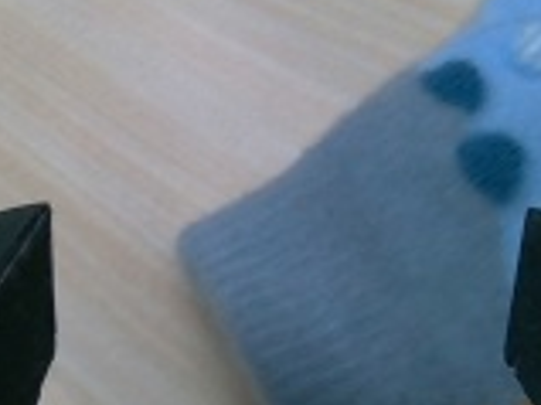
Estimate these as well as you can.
### What is the distance between the camera and pixel (205, 246)?
Approximately 14 centimetres.

### How far away does pixel (28, 25) sit from the point where this was shot?
Approximately 19 centimetres.

### I want to know how far pixel (427, 256) is from the camera.
Approximately 14 centimetres.

### More than 7.4 centimetres between the camera and pixel (45, 117)? (yes/no)
Yes.

### Camera distance of pixel (348, 382)?
Approximately 13 centimetres.

### Depth of pixel (525, 151) from the viewer?
Approximately 14 centimetres.

